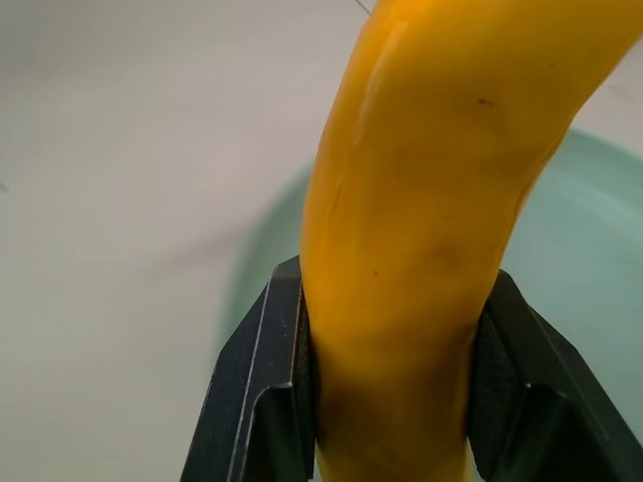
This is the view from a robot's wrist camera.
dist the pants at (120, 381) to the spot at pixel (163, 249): No pants in view.
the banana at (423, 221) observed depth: 58 millimetres.
